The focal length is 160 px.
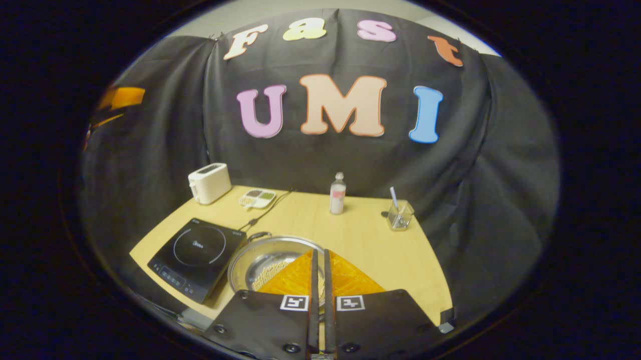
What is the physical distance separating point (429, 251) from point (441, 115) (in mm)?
687

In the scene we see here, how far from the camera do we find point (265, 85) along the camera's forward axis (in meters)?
0.60

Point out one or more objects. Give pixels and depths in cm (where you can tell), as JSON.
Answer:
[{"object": "black cloth wall", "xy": [150, 150]}, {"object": "toaster", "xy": [209, 183], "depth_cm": 65.2}, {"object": "pot", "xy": [265, 262], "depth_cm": 39.7}, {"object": "cooktop", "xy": [198, 255], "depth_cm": 31.4}]

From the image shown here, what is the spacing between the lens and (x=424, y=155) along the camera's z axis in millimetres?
664

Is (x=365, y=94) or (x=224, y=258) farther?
(x=365, y=94)

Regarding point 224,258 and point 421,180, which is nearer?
point 224,258

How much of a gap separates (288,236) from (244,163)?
622 mm

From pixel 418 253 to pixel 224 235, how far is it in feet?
2.15

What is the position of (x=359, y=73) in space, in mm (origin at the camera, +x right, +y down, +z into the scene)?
(172, -550, 536)

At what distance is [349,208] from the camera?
0.74 m

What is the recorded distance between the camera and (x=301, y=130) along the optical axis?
0.71 metres

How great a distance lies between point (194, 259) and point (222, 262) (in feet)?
0.31

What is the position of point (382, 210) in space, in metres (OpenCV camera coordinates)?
(0.300, 0.145, 0.729)

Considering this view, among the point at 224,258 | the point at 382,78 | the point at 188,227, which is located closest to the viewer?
the point at 224,258

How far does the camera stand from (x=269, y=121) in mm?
700

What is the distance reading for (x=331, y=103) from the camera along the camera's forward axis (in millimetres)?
628

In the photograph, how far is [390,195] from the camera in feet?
2.67

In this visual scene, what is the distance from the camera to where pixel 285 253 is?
1.394 ft
